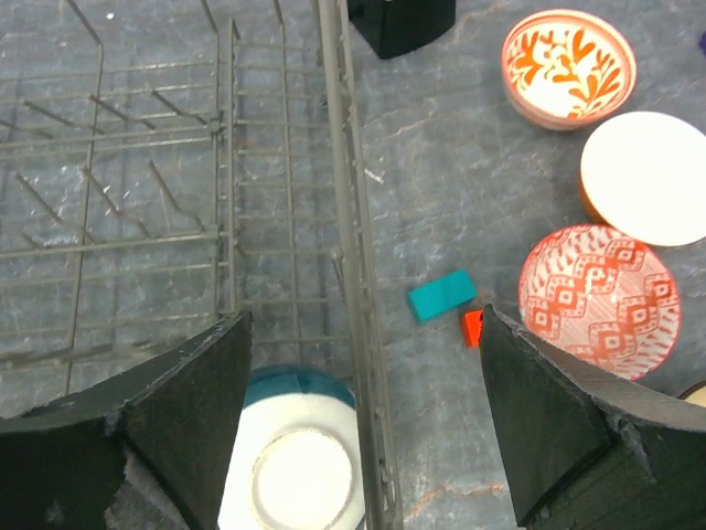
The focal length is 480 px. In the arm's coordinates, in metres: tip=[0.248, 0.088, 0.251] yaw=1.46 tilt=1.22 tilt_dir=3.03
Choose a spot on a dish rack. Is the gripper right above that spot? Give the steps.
Dish rack: pixel (137, 187)
Where the gripper would land: (373, 388)
Error right in the picture ≈ -0.215 m
Error up in the picture ≈ 0.178 m
Picture right, in the arm's axes = (cos(yaw), sin(yaw)) = (cos(1.46), sin(1.46)) = (0.111, 0.994)
Picture up, in the arm's axes = (-sin(yaw), cos(yaw)) = (-0.994, 0.111)
Move = error right × picture right + error up × picture up = -0.215 × (0.111, 0.994) + 0.178 × (-0.994, 0.111) = (-0.201, -0.194) m
Goal = tip + move = (0.248, 0.088) + (-0.201, -0.194) = (0.047, -0.106) m
Length of the move = √((-0.201)² + (-0.194)²) = 0.279 m
Lined up (within 0.02 m)? 0.279 ≥ 0.02, so no
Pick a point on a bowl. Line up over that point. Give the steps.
Bowl: pixel (598, 289)
Where the gripper would land: (373, 388)
Error right in the picture ≈ 0.184 m
Error up in the picture ≈ 0.076 m
Picture right, in the arm's axes = (cos(yaw), sin(yaw)) = (cos(1.46), sin(1.46)) = (0.111, 0.994)
Picture up, in the arm's axes = (-sin(yaw), cos(yaw)) = (-0.994, 0.111)
Move = error right × picture right + error up × picture up = 0.184 × (0.111, 0.994) + 0.076 × (-0.994, 0.111) = (-0.055, 0.191) m
Goal = tip + move = (0.248, 0.088) + (-0.055, 0.191) = (0.193, 0.279) m
Length of the move = √((-0.055)² + 0.191²) = 0.199 m
Lined up to begin with (within 0.02 m)? 0.199 ≥ 0.02, so no
